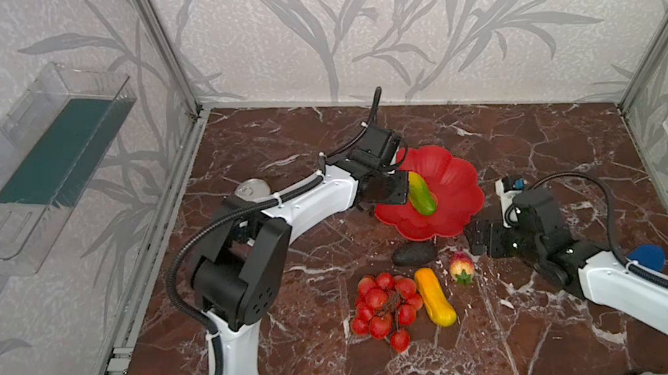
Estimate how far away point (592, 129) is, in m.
1.191
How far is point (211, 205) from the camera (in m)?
1.048
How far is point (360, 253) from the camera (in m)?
0.964
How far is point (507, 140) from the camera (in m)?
1.171
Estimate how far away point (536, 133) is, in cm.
118.7
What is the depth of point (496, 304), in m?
0.897
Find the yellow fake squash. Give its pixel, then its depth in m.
(442, 310), 0.845 m
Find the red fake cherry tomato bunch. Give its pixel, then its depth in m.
(387, 303), 0.807 m
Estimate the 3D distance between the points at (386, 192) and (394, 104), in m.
0.473
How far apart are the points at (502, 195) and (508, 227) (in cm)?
6.0
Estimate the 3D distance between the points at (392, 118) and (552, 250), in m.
0.622
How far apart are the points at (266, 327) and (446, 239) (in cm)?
40.1
